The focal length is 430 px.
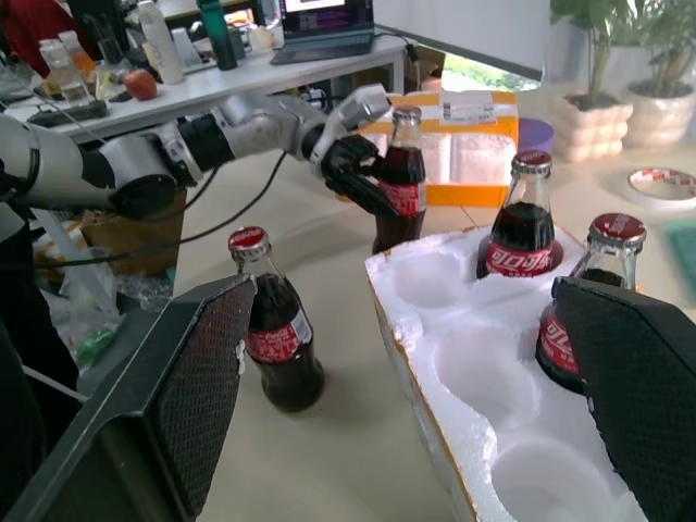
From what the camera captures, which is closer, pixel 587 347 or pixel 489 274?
pixel 587 347

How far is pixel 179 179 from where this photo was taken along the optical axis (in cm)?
46.3

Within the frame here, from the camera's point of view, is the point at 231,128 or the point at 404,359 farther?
the point at 231,128

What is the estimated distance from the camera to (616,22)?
0.544 m

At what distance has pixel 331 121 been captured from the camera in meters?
0.456

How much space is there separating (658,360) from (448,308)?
0.259 metres

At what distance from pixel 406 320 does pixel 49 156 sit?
0.344 meters

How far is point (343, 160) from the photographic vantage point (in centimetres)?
44.0

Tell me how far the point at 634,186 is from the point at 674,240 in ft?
0.343

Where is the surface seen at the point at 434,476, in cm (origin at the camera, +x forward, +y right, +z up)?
(31.1, 6.7, -15.8)

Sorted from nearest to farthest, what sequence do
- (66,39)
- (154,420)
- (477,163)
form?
(154,420) → (477,163) → (66,39)

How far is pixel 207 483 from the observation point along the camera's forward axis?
0.070 m

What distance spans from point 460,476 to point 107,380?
209 mm

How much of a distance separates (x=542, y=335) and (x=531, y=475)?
0.327 ft

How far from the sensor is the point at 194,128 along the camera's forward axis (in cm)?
46.0

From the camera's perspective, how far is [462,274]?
365 mm

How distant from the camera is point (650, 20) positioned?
0.550 m

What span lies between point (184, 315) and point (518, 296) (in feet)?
0.973

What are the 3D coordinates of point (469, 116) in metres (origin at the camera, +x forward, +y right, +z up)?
(0.566, 0.167, 0.191)

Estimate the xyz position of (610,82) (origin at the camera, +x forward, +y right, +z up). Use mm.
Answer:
(595, 376, 251)

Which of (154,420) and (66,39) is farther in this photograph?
(66,39)

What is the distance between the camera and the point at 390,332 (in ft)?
1.030

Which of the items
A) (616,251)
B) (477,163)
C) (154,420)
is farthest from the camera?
(477,163)
